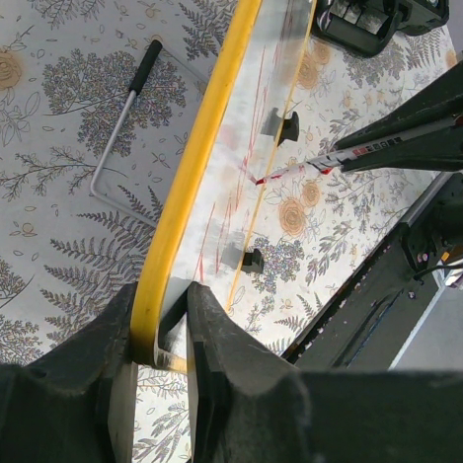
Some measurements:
### How much reach is still needed along the approach axis to get level with the marker, in centimetres? Number only.
14.2

### Lateral shift needed to align the end effector with the marker, in centimetres? Number only. Positive means right.
10.5

### Please tell me the depth of the black handle at (155, 46) as seen from the camera. (in centimetres) Number only.
36.7

### The black handle at (155, 46) on the left side of the tool? Yes or no?
Yes

